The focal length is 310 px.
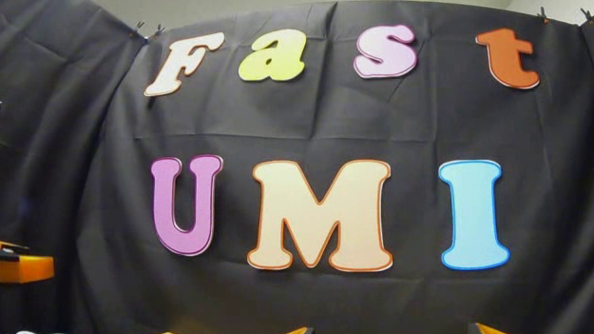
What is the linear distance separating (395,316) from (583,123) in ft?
2.654

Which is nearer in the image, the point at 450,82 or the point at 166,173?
the point at 450,82

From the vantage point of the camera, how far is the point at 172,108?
985 millimetres

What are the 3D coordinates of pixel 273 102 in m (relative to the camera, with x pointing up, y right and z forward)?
(0.212, -0.077, 0.877)

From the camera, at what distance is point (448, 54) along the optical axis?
0.783 meters

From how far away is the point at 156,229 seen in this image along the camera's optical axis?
847 millimetres

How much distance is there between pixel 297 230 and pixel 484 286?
477mm

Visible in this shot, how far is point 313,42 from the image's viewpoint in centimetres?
93.0

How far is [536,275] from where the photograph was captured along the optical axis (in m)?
0.513

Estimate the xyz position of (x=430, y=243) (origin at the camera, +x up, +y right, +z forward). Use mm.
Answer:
(-200, 300, 628)

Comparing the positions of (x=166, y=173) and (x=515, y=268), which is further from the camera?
(x=166, y=173)

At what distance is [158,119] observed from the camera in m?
0.989

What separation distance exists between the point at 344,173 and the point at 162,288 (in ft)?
2.195

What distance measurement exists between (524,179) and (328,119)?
0.549 metres

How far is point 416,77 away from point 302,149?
39.6cm

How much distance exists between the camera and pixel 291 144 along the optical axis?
0.811 m

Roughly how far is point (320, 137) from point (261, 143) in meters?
0.164

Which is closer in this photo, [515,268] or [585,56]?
[515,268]

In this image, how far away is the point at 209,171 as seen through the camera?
836mm

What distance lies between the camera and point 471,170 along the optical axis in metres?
0.654

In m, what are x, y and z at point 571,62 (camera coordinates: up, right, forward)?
(0.441, 0.851, 0.641)
